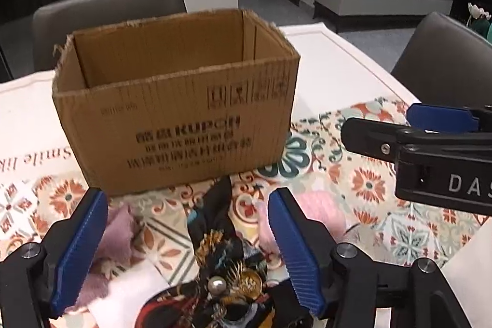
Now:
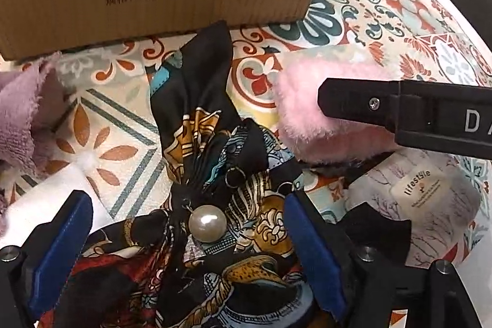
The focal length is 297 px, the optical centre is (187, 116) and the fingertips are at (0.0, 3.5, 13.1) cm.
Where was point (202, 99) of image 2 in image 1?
[214, 223]
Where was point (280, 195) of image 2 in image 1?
[251, 270]
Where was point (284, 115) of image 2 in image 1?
[258, 230]
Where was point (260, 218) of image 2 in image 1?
[241, 281]
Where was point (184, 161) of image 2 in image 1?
[205, 256]
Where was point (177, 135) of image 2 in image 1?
[201, 243]
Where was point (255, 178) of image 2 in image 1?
[238, 263]
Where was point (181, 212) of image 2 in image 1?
[204, 280]
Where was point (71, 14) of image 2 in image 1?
[139, 176]
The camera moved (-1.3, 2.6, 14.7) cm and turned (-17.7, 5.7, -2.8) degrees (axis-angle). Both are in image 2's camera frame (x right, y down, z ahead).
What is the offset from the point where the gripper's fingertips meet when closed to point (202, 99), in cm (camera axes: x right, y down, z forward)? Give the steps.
Match in image 1: (214, 223)
Lens distortion: too large to triangulate
Estimated depth ≈ 14.8 cm
Right of the camera = (x − centre x) × depth / focal length = (202 − 187) × 14.8 / 297 = 0.7 cm
Down from the camera = (y − centre y) × depth / focal length = (99 − 116) × 14.8 / 297 = -0.8 cm
From the fingertips = (right, down, depth) − fingertips = (0.7, -0.8, 14.8) − (0.0, 3.5, 13.1) = (0.7, -4.3, 1.7) cm
Would the fingertips close on that exact spot? no
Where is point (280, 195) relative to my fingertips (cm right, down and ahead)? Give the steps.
Match in image 1: (251, 270)
Lens distortion: too large to triangulate
Estimated depth ≈ 11.6 cm
Right of the camera ≈ 3.9 cm
Down from the camera ≈ 3.3 cm
From the fingertips = (right, down, depth) − fingertips = (3.9, 3.3, 11.6) − (0.0, 3.5, 13.1) = (3.9, -0.2, -1.5) cm
Would the fingertips close on that exact spot? maybe
